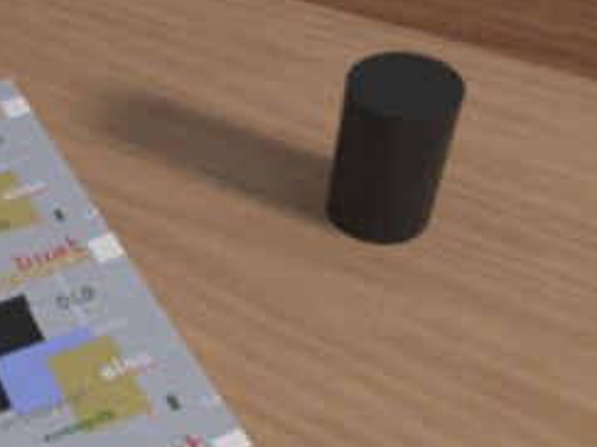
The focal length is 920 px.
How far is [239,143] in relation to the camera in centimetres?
36.5

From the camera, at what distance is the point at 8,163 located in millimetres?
315

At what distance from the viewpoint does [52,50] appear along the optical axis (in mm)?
404

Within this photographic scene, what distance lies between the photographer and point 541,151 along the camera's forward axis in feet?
1.228
